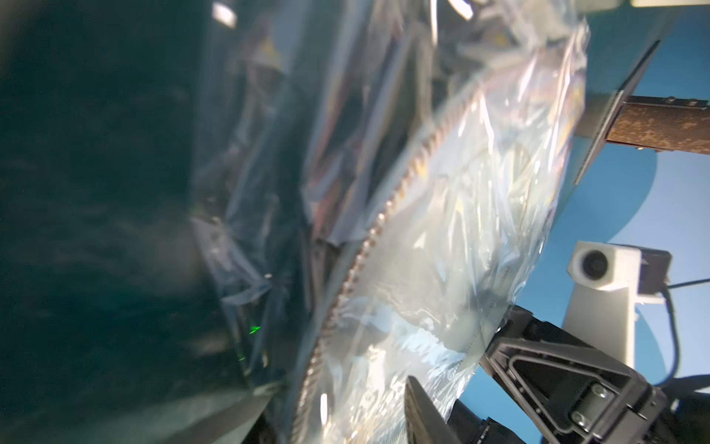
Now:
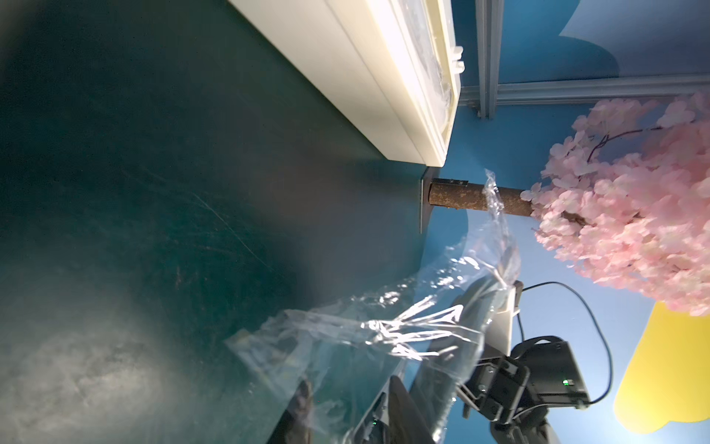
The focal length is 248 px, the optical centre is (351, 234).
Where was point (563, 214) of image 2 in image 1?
out of view
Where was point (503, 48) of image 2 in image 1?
out of view
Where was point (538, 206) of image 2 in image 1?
out of view
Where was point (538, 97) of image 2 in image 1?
out of view
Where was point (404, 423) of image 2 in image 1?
on the gripper
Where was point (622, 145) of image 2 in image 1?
out of view
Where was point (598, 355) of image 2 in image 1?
out of view
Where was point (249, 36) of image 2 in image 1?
out of view
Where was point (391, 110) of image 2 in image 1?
out of view
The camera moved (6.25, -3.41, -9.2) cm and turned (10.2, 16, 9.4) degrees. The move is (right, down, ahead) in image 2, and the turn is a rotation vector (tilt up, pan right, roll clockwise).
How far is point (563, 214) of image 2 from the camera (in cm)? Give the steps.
In image 1: out of view, so can't triangulate
Estimated depth: about 45.7 cm
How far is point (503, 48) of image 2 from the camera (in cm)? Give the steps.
In image 1: out of view, so can't triangulate
Estimated depth: about 47.2 cm
